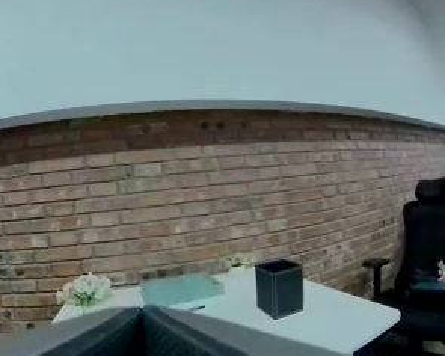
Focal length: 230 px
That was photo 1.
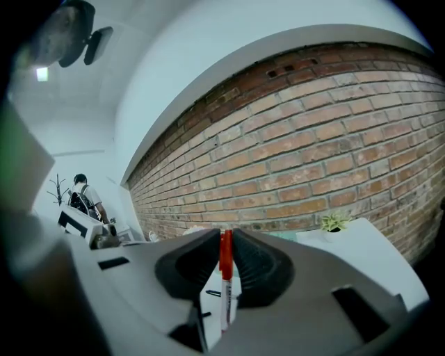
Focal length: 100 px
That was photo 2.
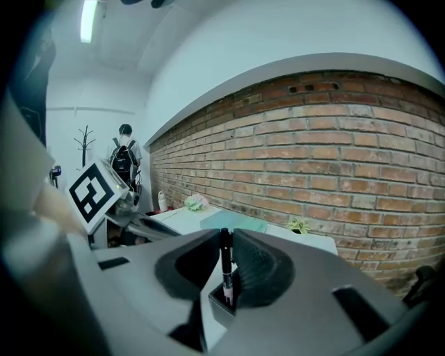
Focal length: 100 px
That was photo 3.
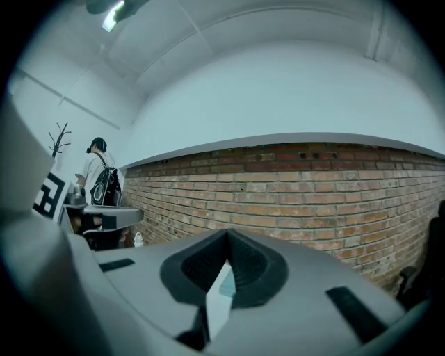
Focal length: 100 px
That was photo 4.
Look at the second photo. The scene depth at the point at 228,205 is 48 centimetres.
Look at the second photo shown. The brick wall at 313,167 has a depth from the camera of 29 centimetres.
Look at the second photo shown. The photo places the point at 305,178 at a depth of 31 centimetres.
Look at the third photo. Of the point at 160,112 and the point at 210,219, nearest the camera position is the point at 210,219.
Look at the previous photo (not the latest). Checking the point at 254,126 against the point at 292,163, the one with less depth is the point at 292,163.
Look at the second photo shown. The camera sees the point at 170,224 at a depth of 79 centimetres.
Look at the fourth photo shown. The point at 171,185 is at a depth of 81 centimetres.
